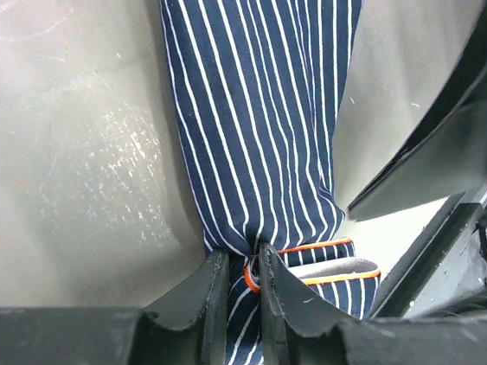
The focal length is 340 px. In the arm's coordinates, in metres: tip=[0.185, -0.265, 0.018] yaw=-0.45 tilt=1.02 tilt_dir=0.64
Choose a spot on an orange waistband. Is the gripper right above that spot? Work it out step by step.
Orange waistband: at (323, 246)
Where the gripper would land: (242, 251)
Error right in the picture ~ 0.038 m
Error up in the picture ~ 0.001 m
Picture right, in the arm's axes = (cos(yaw), sin(yaw)) = (cos(-0.45), sin(-0.45)) = (0.900, -0.435)
Picture up, in the arm's axes = (-sin(yaw), cos(yaw)) = (0.435, 0.900)
Move = error right * picture right + error up * picture up = 0.038 * (0.900, -0.435) + 0.001 * (0.435, 0.900) = (0.035, -0.016) m
Goal = tip + move = (0.185, -0.265) + (0.035, -0.016) = (0.220, -0.281) m
Distance to move = sqrt(0.035**2 + (-0.016)**2) = 0.038 m
Lined up (within 0.02 m)? 0.038 >= 0.02, so no
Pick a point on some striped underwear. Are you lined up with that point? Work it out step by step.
Striped underwear: at (262, 112)
Where the gripper would land: (242, 251)
Error right in the picture ~ 0.003 m
Error up in the picture ~ 0.059 m
Picture right, in the arm's axes = (cos(yaw), sin(yaw)) = (cos(-0.45), sin(-0.45)) = (0.900, -0.435)
Picture up, in the arm's axes = (-sin(yaw), cos(yaw)) = (0.435, 0.900)
Move = error right * picture right + error up * picture up = 0.003 * (0.900, -0.435) + 0.059 * (0.435, 0.900) = (0.028, 0.052) m
Goal = tip + move = (0.185, -0.265) + (0.028, 0.052) = (0.213, -0.213) m
Distance to move = sqrt(0.028**2 + 0.052**2) = 0.059 m
Lined up (within 0.02 m)? 0.059 >= 0.02, so no
